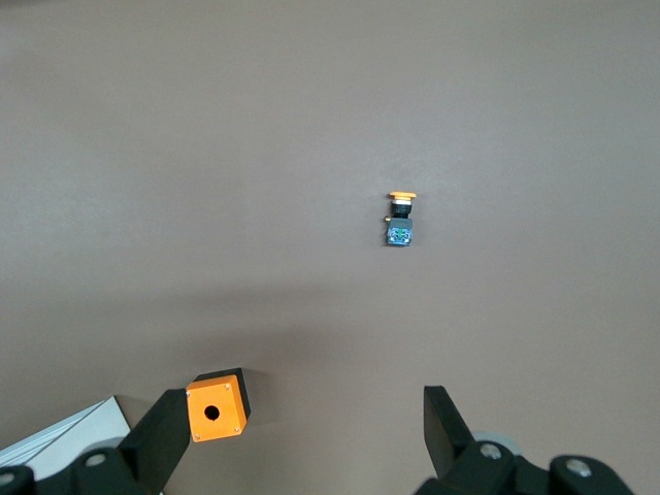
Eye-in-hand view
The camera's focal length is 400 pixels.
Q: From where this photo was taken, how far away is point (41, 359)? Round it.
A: ~63 cm
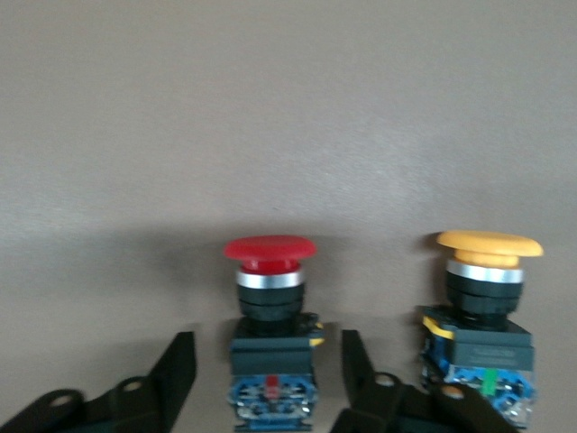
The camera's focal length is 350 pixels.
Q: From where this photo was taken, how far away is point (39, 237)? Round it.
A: ~16 cm
